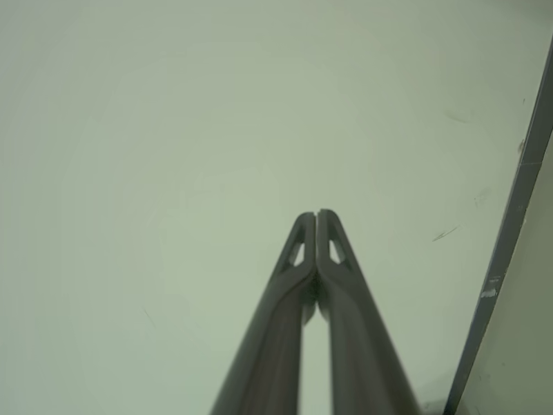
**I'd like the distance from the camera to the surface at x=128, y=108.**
That's 48 centimetres.

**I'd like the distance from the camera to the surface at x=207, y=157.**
That's 53 centimetres.

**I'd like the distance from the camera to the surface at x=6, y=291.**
That's 59 centimetres.

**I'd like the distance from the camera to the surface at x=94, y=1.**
That's 42 centimetres.

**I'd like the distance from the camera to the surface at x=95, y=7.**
That's 43 centimetres.

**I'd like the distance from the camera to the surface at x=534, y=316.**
That's 60 centimetres.

